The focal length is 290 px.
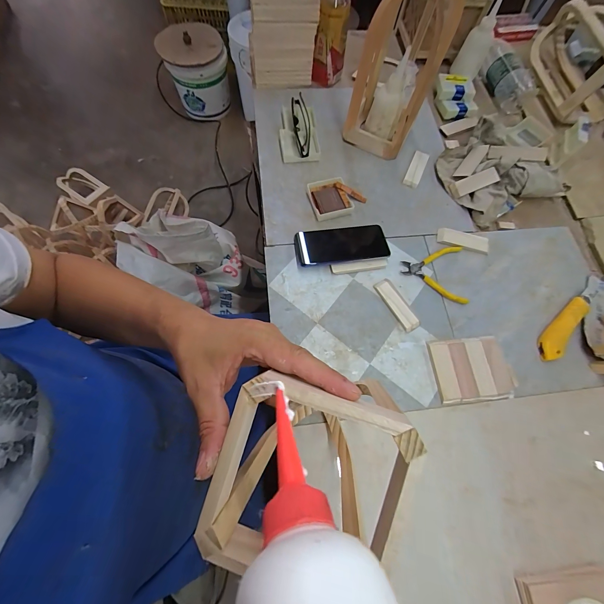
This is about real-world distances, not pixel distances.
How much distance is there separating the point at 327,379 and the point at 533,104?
2.735 ft

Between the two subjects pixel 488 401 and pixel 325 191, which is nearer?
pixel 488 401

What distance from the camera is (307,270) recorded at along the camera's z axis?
507mm

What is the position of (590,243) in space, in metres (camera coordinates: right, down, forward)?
(0.562, -0.114, 0.564)

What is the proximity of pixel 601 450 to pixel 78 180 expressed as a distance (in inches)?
72.47

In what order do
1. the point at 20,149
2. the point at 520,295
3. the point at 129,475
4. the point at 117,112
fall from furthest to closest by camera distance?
the point at 117,112 → the point at 20,149 → the point at 520,295 → the point at 129,475

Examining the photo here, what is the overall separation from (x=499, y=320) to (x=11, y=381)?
2.013ft

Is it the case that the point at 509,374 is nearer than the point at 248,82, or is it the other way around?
the point at 509,374

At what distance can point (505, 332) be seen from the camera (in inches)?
19.01

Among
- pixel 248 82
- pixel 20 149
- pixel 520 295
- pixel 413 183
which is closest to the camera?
pixel 520 295

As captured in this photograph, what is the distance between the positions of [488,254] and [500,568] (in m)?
0.46

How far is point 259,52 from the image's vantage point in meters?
0.60

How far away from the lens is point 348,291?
49.8 centimetres

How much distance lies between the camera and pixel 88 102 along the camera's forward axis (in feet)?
5.16

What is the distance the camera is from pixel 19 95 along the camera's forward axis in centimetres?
144.6

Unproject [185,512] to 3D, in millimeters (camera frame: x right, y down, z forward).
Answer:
(-144, 260, 358)

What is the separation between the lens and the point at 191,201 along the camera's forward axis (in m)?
1.34

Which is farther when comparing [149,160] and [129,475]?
[149,160]

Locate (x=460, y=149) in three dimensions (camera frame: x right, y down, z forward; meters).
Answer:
(0.324, -0.313, 0.592)

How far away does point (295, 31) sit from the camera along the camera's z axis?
22.35 inches

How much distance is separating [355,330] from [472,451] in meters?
0.24

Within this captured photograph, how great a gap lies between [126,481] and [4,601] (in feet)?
0.29

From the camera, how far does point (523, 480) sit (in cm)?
41.1
